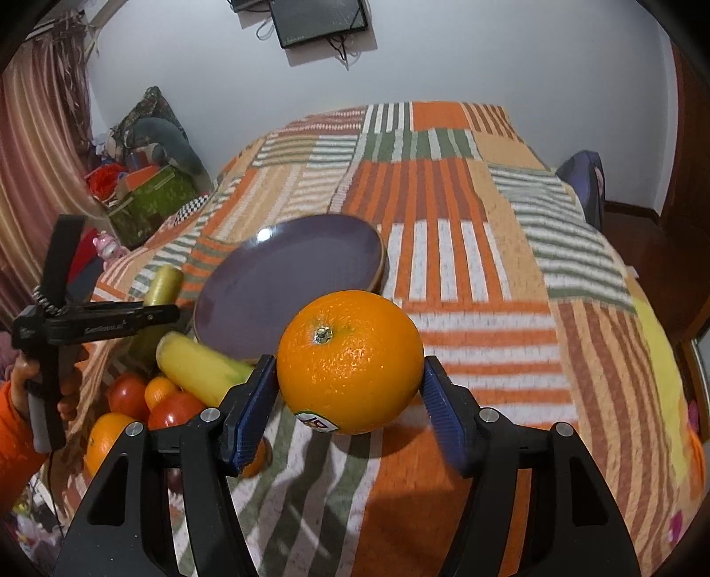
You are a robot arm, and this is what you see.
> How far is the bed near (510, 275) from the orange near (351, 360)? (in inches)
6.6 inches
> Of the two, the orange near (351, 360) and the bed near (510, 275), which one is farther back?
the bed
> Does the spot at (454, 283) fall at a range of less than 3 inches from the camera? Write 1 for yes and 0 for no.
0
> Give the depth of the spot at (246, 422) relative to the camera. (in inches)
2.9 inches
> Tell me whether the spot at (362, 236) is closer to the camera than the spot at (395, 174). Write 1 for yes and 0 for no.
1
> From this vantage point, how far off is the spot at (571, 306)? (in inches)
6.2 inches
